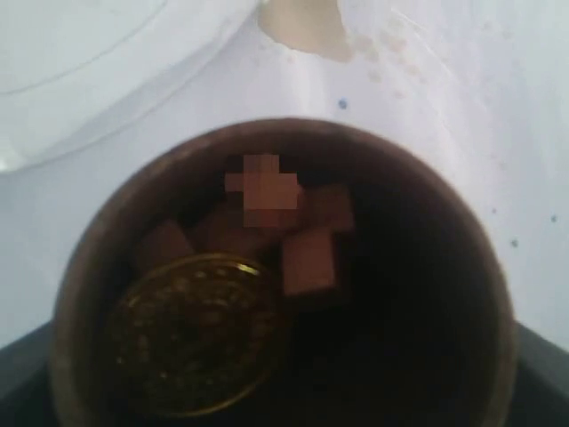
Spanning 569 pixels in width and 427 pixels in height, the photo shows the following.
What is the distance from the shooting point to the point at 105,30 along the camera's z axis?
0.308 m

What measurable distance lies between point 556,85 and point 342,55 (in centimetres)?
30.3

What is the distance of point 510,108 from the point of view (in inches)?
22.30

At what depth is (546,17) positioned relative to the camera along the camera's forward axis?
0.626 m

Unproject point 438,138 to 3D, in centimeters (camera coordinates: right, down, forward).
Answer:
(18.7, -6.6, 53.0)

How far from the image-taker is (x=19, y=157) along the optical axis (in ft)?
1.141

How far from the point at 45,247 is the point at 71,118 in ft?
0.423

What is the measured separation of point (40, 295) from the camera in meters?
0.396

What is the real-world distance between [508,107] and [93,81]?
0.489 metres

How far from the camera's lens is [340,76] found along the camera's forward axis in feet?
1.724

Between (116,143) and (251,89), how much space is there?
156mm

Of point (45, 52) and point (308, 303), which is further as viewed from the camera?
point (45, 52)

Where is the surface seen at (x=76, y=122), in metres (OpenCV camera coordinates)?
(-0.173, -0.060, 0.371)

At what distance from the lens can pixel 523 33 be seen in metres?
0.606

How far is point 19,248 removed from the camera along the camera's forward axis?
402mm

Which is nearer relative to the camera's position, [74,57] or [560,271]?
[74,57]

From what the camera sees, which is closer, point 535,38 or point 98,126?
point 98,126
